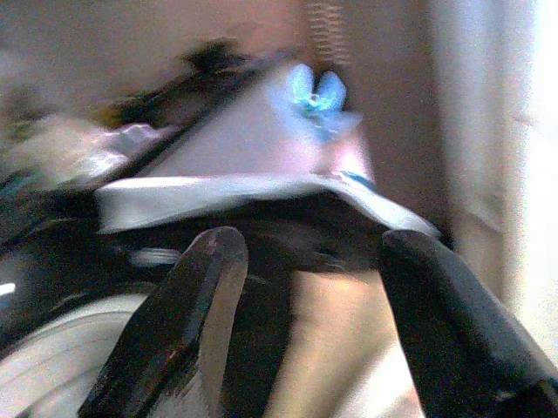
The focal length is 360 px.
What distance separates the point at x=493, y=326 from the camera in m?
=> Roughly 0.061 meters
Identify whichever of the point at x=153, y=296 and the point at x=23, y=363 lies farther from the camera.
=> The point at x=23, y=363
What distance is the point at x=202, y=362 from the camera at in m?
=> Roughly 0.061 meters
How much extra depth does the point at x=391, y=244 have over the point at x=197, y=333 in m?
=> Roughly 0.031 meters
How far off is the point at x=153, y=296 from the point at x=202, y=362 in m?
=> Roughly 0.017 meters
